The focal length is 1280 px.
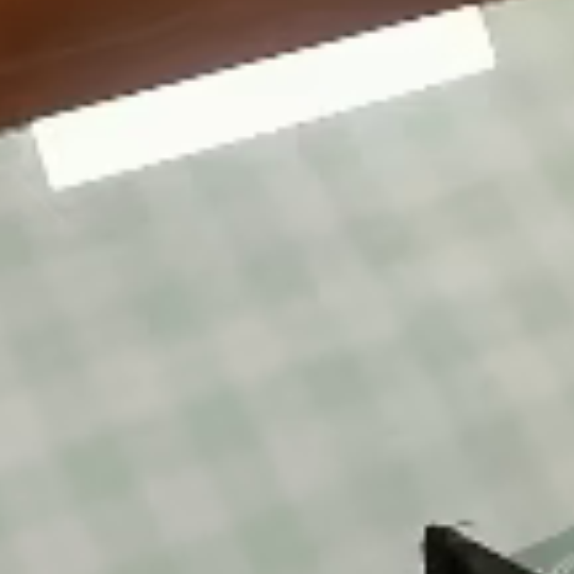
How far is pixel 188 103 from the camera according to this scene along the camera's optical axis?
857mm

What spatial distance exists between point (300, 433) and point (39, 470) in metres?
0.15

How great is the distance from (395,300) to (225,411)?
0.457 feet

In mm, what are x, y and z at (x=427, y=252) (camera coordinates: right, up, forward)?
(90, 22, 835)

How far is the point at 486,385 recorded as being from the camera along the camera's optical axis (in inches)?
31.14

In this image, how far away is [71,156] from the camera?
2.671 feet

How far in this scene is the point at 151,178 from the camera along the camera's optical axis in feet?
2.69

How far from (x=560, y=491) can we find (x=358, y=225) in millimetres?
210

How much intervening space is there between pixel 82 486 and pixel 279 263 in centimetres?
19.7

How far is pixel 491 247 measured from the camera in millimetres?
849

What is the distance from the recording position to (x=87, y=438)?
714mm

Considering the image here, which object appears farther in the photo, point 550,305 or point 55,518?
point 550,305

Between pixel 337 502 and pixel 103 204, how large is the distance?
0.24m

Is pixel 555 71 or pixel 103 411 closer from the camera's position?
pixel 103 411

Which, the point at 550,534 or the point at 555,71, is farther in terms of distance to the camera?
the point at 555,71

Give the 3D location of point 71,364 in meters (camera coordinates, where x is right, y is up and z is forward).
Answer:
(-0.125, -0.045, 0.737)

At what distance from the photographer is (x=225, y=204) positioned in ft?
2.69

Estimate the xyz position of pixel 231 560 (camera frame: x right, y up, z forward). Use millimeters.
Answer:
(-30, -150, 694)

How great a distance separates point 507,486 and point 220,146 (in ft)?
0.94

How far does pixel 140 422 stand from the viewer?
72.6cm

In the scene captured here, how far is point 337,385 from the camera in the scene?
0.77m
